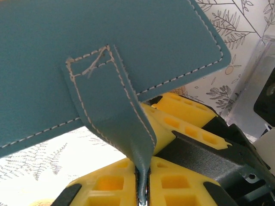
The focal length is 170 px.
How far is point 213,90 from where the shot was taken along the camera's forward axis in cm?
17.7

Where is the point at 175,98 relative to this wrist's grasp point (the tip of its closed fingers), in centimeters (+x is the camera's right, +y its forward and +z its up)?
(3.0, 5.0, 3.9)

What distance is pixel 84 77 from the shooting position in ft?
0.191

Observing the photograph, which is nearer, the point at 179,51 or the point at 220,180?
the point at 179,51

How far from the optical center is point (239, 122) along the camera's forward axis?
0.196m

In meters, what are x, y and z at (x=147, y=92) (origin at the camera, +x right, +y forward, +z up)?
(0.003, 0.061, 0.004)

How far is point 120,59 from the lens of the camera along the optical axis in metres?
0.060

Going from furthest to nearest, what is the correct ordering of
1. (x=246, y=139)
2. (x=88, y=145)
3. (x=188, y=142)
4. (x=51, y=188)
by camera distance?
(x=51, y=188) > (x=88, y=145) > (x=246, y=139) > (x=188, y=142)

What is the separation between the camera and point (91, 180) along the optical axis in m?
0.064

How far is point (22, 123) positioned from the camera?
0.057m

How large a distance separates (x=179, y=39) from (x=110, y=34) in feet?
0.084

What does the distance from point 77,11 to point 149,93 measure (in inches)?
1.56

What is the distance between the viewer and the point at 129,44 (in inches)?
2.41

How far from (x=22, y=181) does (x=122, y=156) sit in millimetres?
104

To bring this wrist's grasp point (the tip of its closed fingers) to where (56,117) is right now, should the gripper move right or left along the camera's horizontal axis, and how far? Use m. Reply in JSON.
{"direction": "left", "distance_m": 0.030}

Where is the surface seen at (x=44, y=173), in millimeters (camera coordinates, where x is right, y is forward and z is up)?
(-98, 172, -73)

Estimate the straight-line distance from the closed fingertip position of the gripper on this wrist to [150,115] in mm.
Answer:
28

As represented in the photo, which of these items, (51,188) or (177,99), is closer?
(177,99)

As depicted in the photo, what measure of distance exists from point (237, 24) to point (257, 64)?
5.3 centimetres

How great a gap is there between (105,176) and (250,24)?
167 mm

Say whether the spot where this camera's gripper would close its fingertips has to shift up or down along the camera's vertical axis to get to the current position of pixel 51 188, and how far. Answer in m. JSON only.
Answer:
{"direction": "down", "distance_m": 0.064}

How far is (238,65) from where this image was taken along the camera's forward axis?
0.167m

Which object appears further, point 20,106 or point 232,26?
point 232,26

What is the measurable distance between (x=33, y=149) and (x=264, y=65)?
0.770 feet

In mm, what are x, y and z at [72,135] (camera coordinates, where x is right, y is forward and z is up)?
(-62, 155, -30)

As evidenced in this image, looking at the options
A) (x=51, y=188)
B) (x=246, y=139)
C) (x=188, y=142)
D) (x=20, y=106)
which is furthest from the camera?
(x=51, y=188)

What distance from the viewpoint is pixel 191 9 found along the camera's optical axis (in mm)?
63
